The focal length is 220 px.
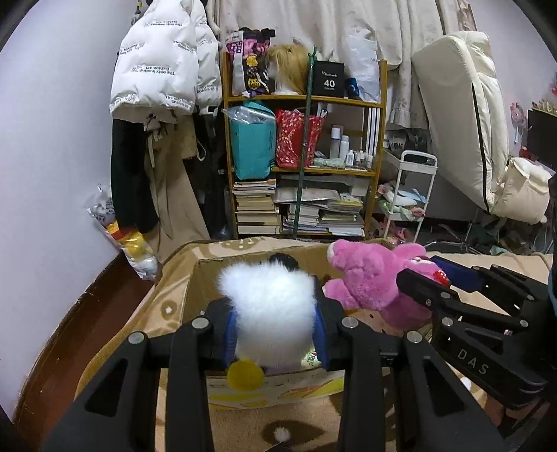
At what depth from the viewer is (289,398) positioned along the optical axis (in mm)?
157

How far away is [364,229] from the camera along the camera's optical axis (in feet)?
3.504

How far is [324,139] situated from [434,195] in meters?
0.856

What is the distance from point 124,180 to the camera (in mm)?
655

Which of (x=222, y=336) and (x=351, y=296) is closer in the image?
(x=222, y=336)

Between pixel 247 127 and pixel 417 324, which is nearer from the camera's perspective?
pixel 417 324

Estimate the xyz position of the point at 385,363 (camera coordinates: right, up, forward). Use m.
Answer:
(0.040, -0.051, 0.062)

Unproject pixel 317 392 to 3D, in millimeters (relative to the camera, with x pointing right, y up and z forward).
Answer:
(38, -162, 163)

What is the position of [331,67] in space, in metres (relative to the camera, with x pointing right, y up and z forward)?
(0.224, 0.657, 0.707)

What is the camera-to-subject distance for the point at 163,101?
1.513ft

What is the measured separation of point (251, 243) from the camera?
46.8cm

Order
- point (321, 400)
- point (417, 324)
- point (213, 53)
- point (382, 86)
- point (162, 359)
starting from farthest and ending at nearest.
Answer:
1. point (382, 86)
2. point (213, 53)
3. point (321, 400)
4. point (417, 324)
5. point (162, 359)

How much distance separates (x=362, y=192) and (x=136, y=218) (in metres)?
1.041

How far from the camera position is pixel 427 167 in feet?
2.345

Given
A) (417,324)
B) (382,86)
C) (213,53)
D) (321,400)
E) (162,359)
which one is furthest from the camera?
(382,86)

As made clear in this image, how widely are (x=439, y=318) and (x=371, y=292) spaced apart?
6.4 centimetres

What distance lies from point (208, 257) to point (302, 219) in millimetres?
674

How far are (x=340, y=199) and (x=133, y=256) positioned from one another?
1.024 metres

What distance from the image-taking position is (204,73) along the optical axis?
1.940 ft

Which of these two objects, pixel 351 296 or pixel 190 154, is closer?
pixel 351 296

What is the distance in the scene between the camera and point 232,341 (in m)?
0.077

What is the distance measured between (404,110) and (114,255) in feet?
5.468

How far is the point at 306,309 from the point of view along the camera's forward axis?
85mm
